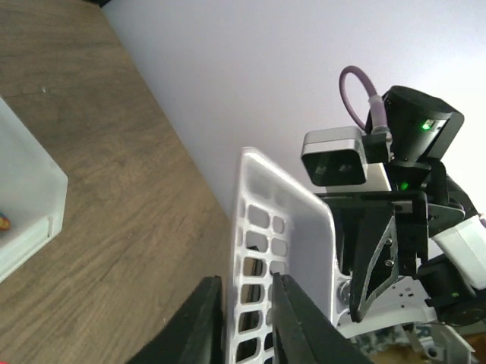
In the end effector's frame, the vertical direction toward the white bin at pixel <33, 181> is down.
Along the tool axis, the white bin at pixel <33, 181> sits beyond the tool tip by 6.6 in.
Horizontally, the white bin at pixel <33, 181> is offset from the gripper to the left.
